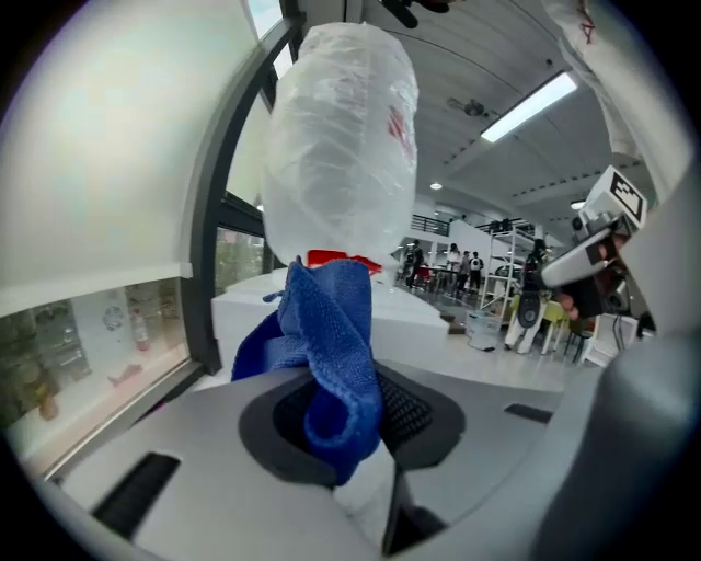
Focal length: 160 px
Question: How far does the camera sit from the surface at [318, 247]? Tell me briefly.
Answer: Depth: 7.6 inches.

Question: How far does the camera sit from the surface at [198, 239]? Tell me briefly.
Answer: Depth: 17.6 inches.

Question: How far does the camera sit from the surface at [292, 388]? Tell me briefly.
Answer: Depth: 2.6 inches.

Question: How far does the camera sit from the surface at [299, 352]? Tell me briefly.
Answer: Depth: 3.2 inches.

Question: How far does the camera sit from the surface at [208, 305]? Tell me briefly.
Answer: Depth: 19.9 inches.

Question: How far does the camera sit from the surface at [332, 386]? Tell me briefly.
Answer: Depth: 2.8 inches.

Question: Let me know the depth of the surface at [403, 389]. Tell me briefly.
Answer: About 2.7 inches.

